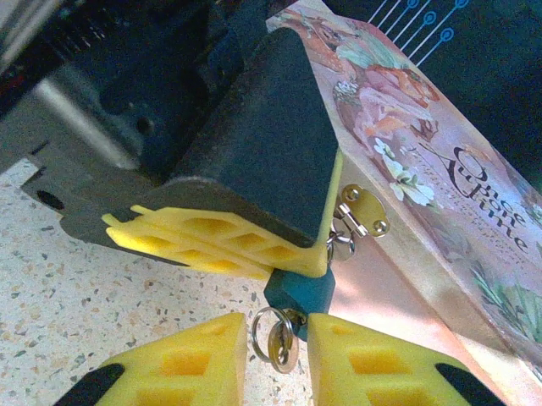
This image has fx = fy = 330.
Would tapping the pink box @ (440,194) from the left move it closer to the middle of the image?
No
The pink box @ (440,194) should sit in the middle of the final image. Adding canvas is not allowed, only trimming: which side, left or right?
Left
